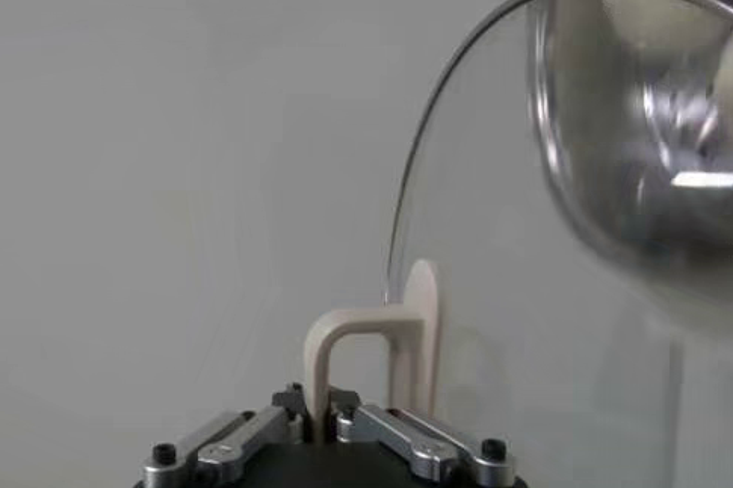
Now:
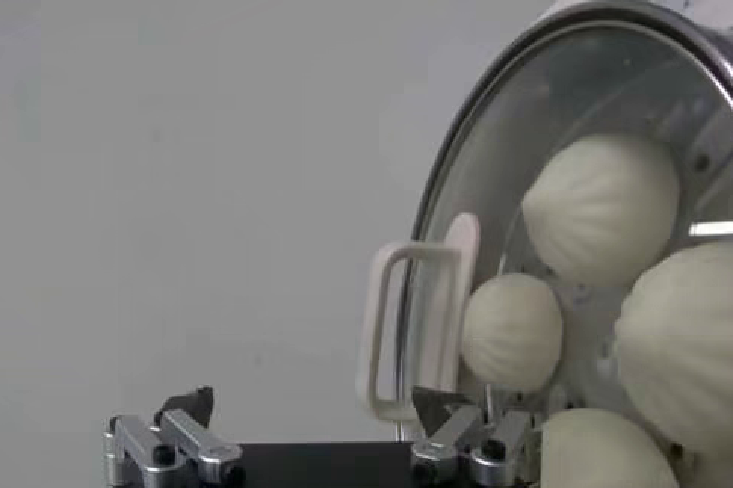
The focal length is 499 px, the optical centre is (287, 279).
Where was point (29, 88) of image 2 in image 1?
out of view
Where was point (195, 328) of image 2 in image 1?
[297, 139]
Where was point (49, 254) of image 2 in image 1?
[141, 89]
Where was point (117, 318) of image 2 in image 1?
[218, 142]
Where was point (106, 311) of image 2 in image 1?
[206, 138]
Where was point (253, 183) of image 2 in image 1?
out of view
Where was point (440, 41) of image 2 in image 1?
out of view
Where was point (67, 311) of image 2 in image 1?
[170, 145]
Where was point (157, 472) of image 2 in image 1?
on the gripper
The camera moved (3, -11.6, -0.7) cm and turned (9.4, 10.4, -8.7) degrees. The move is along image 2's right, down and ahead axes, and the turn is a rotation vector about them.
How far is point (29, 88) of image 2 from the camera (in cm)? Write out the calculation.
In image 1: out of view, so can't triangulate
Depth: about 52.0 cm
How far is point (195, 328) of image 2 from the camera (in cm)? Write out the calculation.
In image 1: (297, 139)
Lens distortion: small
Without the rotation = (297, 139) rotated by (-9.4, -10.4, 8.7) degrees = (222, 219)
Shift in y = 219 - 328 = -109 px
Pixels from centre = 219 - 279 = -60 px
Depth = (focal length * move down - pixels from centre * move ahead) / shift = (499 * (-11.6) - (-60) * (-0.7)) / (-109) = (-5788.4 - 42) / (-109) = -5830.4 / (-109) = 53.5 cm
